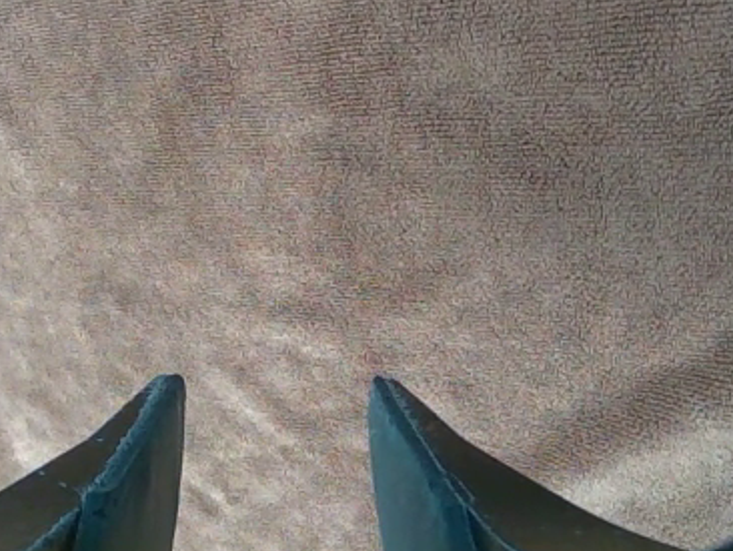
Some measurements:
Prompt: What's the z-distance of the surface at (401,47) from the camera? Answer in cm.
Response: Looks like 17.3 centimetres.

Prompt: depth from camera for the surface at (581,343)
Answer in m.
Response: Estimated at 0.184 metres.

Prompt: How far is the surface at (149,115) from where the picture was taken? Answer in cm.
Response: Maybe 20.8 centimetres.

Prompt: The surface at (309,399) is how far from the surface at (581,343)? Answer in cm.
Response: Straight line: 8.0 centimetres.

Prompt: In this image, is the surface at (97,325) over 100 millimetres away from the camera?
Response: yes

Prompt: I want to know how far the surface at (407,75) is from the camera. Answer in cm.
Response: I'd say 17.4 centimetres.

